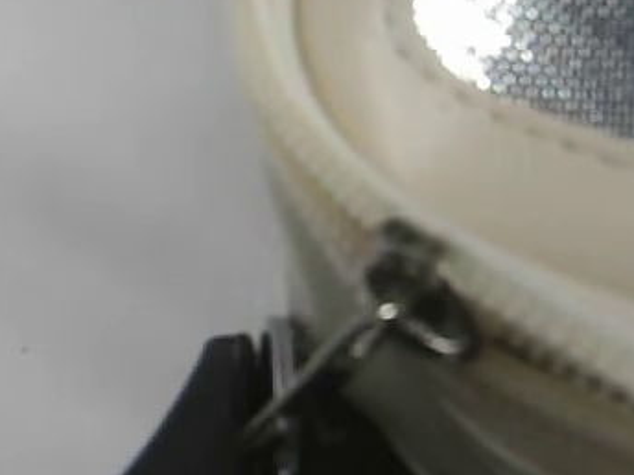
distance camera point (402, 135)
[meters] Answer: About 0.080m from the camera.
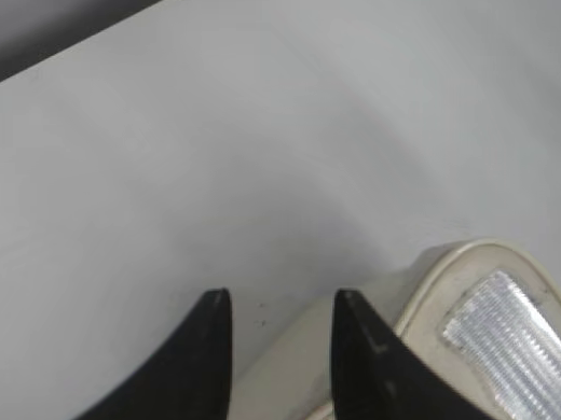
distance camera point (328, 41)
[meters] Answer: About 0.431m from the camera.
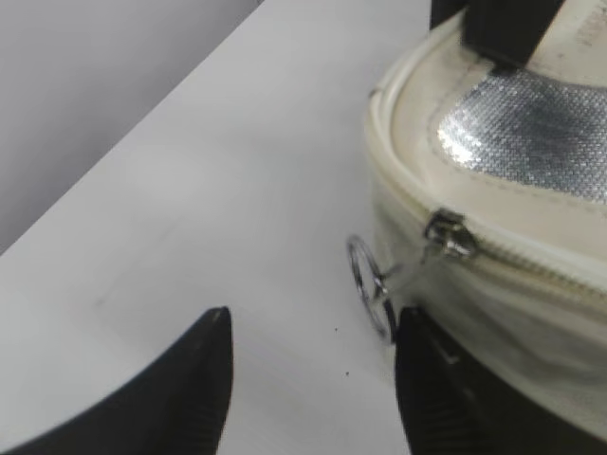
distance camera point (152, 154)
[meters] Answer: About 0.345m from the camera.
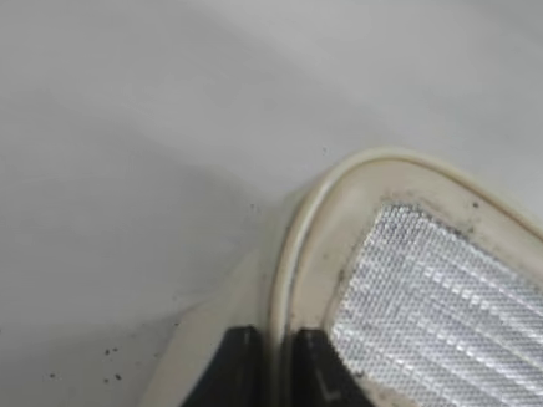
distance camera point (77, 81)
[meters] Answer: About 0.288m from the camera.
